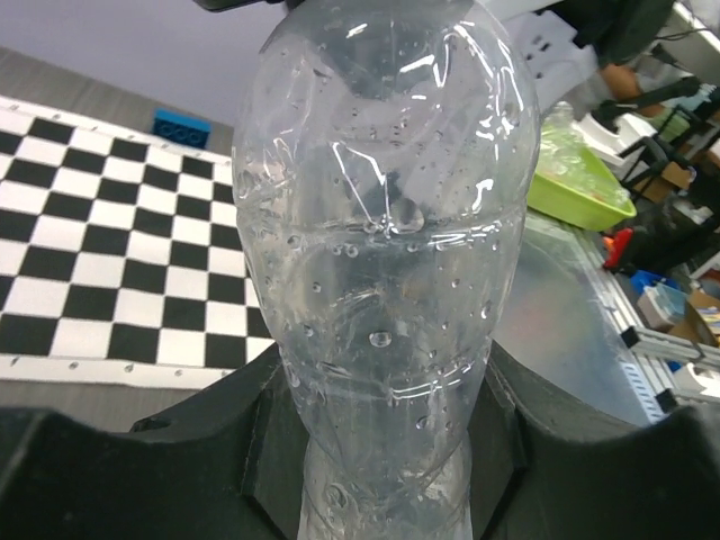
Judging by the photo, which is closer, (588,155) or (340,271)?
(340,271)

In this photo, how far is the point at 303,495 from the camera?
10.5cm

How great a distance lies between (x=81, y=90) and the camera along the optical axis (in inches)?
24.09

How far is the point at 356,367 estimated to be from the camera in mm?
81

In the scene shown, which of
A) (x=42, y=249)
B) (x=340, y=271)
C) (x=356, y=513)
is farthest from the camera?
(x=42, y=249)

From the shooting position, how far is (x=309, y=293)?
0.08 m

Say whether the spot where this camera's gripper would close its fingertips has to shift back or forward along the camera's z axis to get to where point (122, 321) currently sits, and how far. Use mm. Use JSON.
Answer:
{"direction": "forward", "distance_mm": 272}

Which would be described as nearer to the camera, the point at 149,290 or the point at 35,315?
the point at 35,315

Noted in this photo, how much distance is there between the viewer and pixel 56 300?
1.344 ft

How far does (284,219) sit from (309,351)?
0.02 metres

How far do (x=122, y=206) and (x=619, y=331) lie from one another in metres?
0.74

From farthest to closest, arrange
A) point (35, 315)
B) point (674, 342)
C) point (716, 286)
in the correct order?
point (716, 286) > point (674, 342) > point (35, 315)

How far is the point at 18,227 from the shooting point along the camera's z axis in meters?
0.44

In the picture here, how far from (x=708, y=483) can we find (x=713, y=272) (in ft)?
13.08

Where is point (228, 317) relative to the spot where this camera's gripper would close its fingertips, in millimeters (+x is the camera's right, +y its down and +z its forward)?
(-130, 27, 319)

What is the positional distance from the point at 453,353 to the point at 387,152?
3.6cm

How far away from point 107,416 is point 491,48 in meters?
0.38

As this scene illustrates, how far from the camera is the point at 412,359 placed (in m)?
0.08

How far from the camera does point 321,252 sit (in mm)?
73

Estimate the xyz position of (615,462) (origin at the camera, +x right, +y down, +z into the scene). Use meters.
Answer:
(0.025, 0.019, 0.046)

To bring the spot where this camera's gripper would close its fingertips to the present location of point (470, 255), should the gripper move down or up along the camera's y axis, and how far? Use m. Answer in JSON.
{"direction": "up", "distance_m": 0.021}

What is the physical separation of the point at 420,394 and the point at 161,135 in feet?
2.00

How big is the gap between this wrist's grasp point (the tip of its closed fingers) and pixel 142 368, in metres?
0.32

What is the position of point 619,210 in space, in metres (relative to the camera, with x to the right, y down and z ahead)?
(0.527, -0.120, 0.949)

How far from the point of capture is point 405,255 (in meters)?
0.07

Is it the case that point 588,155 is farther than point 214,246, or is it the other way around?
point 588,155

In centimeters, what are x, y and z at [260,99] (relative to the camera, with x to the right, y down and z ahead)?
(-1.5, -2.7, 7.7)
